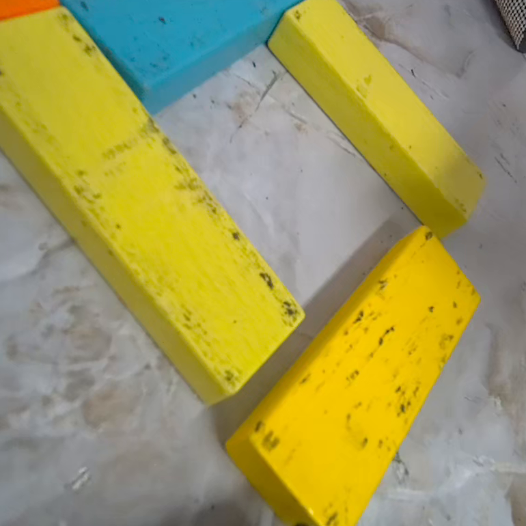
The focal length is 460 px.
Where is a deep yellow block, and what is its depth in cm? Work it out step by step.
Location: (321, 46)
Opposite edges: (290, 9), (468, 218)
Apparent span = √((468 - 290)² + (218 - 9)²) = 275 px
Real span ≈ 8.9 cm
Distance from the camera = focal length × real span / apparent span = 460 × 8.9 / 275 = 14.9 cm
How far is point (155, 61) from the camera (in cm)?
11.4
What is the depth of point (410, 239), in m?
0.141
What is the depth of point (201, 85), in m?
0.139
